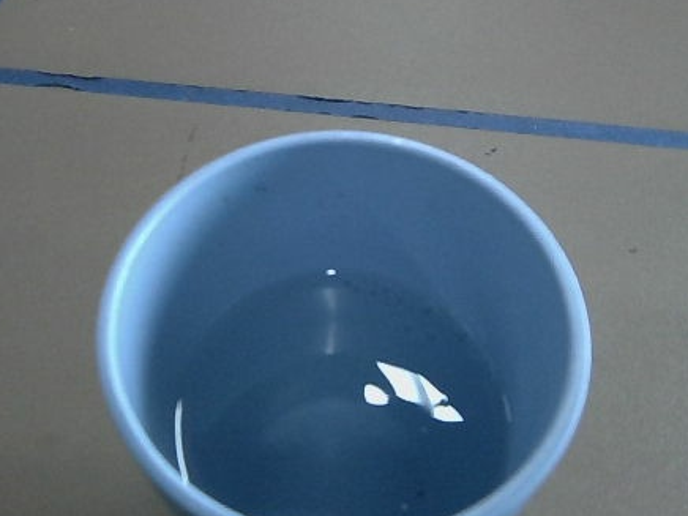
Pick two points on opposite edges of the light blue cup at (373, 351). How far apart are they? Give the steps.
True size ~ 8.7 cm
Opposite edges: (100, 351), (589, 351)
Apparent size = 589 - 100 = 489 px
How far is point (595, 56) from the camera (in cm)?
33.3
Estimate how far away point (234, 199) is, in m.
0.158
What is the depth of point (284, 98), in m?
0.312
